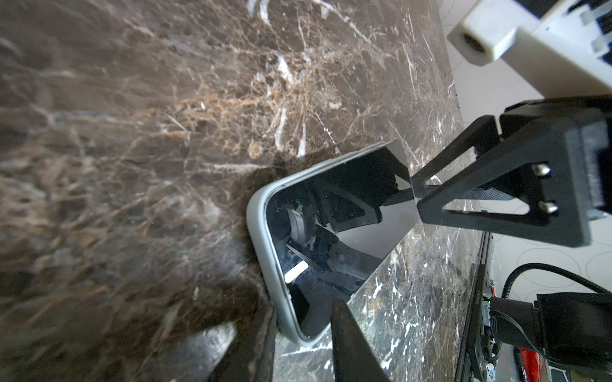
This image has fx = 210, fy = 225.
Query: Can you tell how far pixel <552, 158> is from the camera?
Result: 0.110 m.
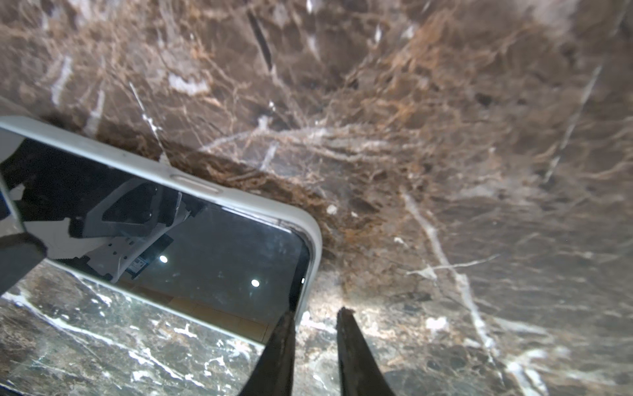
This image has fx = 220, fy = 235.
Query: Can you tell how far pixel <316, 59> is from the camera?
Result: 0.070 m.
